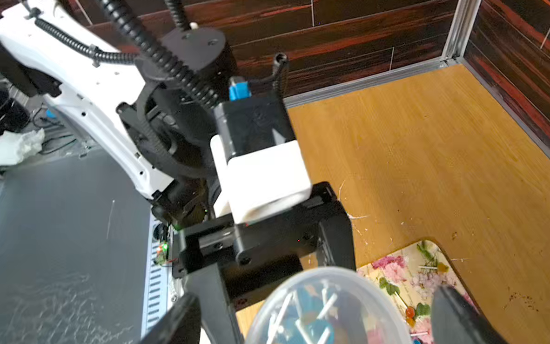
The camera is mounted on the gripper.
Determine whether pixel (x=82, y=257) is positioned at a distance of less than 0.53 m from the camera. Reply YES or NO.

NO

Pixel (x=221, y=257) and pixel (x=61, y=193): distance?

0.719 m

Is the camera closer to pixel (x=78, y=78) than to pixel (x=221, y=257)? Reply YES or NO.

NO

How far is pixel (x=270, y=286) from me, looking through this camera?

0.207 m

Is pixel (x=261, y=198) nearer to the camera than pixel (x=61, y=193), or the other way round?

pixel (x=261, y=198)

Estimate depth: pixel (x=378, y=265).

0.554 m

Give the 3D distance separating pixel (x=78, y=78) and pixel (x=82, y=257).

0.442 m

